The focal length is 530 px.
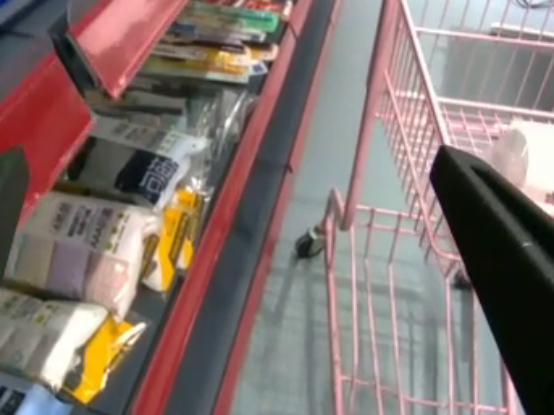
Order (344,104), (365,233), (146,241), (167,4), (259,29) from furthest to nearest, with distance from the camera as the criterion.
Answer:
1. (344,104)
2. (365,233)
3. (259,29)
4. (146,241)
5. (167,4)

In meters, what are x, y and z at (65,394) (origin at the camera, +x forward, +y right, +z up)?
(0.522, -0.213, -0.190)

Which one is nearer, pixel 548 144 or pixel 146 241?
pixel 548 144

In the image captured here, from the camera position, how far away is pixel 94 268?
1.888ft

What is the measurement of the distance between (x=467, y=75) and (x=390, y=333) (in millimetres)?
1030

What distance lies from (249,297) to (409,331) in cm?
36.8

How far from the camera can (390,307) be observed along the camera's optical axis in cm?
126.1

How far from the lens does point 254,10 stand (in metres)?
1.097

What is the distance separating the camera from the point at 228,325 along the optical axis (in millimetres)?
1039

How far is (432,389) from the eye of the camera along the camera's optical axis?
1.140 meters

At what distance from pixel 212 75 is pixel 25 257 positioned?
48.2 centimetres

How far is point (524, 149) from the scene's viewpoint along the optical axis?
0.490 meters

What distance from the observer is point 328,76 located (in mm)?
1801

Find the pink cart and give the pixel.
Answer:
(372, 96)

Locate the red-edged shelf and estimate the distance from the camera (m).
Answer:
(146, 23), 0.288 m

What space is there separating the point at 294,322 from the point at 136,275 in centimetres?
66.2

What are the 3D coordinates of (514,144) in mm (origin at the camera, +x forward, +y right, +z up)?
(499, 203, 55)

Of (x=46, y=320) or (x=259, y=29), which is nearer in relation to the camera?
(x=46, y=320)

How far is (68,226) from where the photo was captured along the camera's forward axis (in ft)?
1.945
